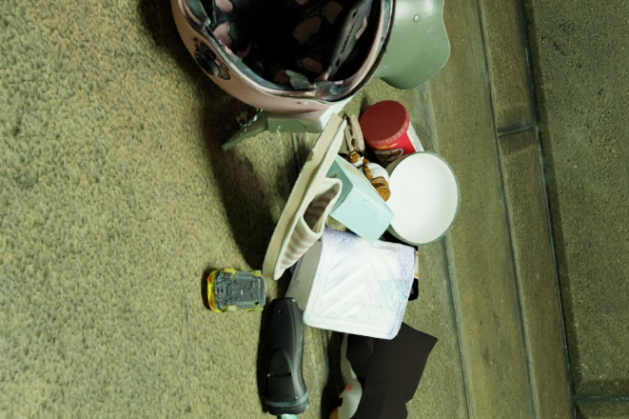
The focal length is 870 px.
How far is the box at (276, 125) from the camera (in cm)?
107.0
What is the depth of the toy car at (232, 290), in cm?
98.9
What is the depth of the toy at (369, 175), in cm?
129.1
